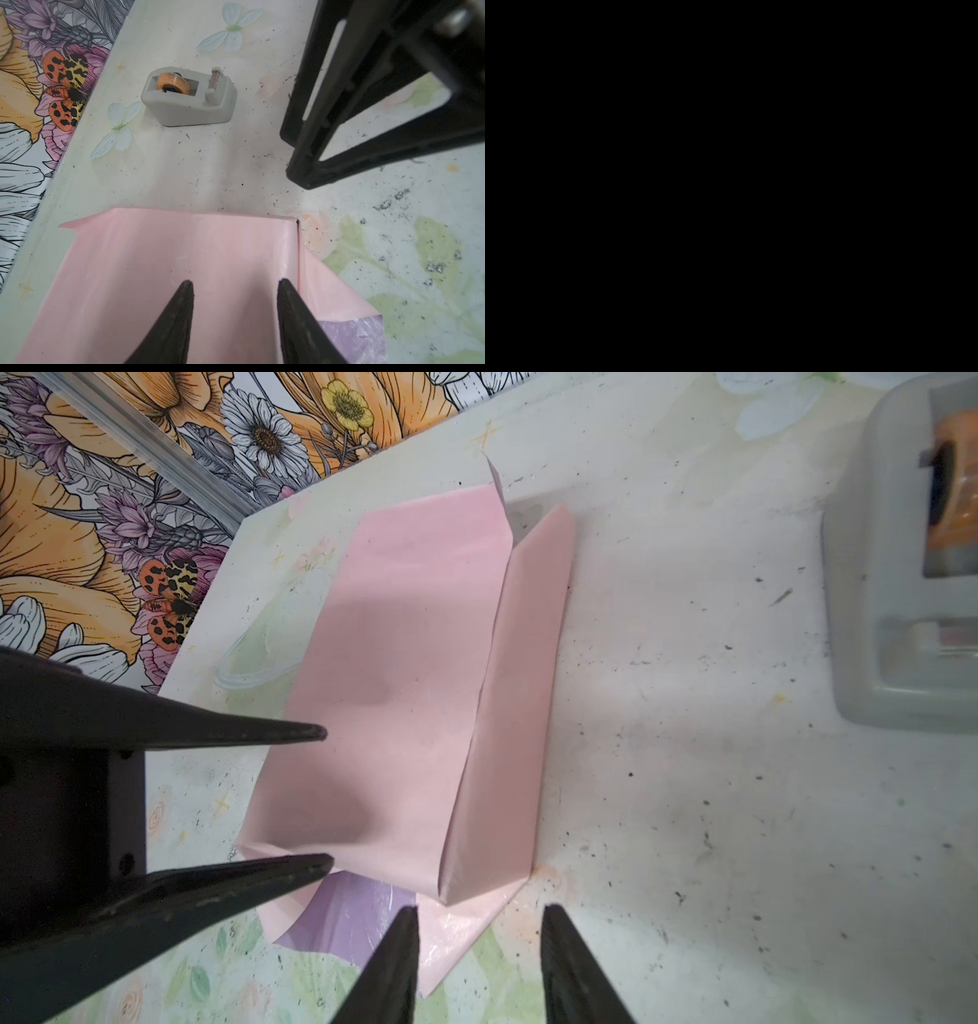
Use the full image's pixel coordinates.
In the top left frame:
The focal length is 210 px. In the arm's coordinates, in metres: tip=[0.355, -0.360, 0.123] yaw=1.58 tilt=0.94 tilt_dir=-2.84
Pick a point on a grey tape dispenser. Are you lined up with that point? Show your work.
Grey tape dispenser: pixel (188, 98)
Going straight down, the gripper lands at: (251, 290)
Error right in the image ≈ -0.086 m
Error up in the image ≈ 0.197 m
Image right, in the arm's axes = (cos(yaw), sin(yaw)) = (cos(1.58), sin(1.58)) = (-0.009, 1.000)
Image up, in the arm's axes = (-sin(yaw), cos(yaw)) = (-1.000, -0.009)
Move = error right · image right + error up · image up = -0.086 · (-0.009, 1.000) + 0.197 · (-1.000, -0.009) = (-0.196, -0.088) m
Goal = tip + move = (0.355, -0.360) + (-0.196, -0.088) = (0.159, -0.448) m
Length of the move = √((-0.196)² + (-0.088)²) = 0.215 m
Lined up (within 0.02 m)? 0.215 ≥ 0.02, so no
